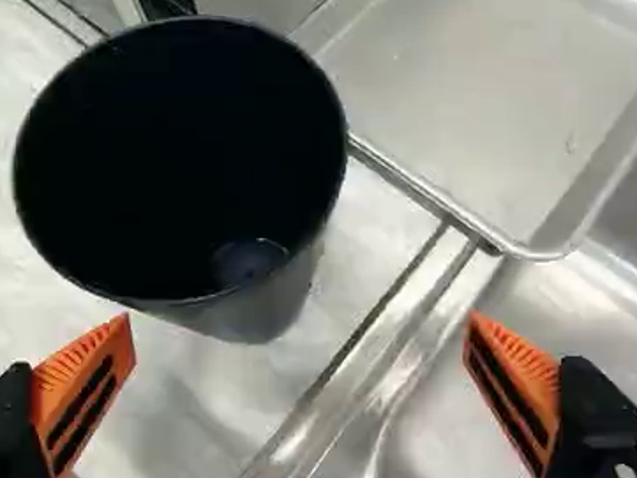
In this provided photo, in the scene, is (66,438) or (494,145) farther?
(494,145)

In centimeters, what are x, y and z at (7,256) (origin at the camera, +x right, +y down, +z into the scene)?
(-20.7, 1.2, 26.8)

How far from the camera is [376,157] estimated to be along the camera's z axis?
270 millimetres

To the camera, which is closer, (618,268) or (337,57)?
(337,57)

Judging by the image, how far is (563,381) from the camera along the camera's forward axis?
12.6 centimetres

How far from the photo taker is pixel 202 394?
0.245m

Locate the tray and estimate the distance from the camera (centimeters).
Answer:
(509,50), 32.9 centimeters

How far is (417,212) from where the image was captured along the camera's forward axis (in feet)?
0.931

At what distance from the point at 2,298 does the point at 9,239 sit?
4.1 centimetres

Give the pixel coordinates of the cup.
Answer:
[276,295]

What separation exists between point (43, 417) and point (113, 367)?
0.148 ft

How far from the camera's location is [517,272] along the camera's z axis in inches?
18.36

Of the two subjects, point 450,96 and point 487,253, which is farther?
point 450,96

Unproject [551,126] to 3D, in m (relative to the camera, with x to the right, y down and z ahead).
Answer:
(0.165, -0.080, 0.304)

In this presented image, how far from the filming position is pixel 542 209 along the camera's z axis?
279 millimetres

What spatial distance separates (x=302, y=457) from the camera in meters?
0.235

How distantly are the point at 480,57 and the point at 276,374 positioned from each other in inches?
10.97

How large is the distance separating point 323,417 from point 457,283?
116 millimetres

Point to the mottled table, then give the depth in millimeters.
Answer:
(180,433), 238 millimeters

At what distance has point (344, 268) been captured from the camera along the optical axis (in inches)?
10.63
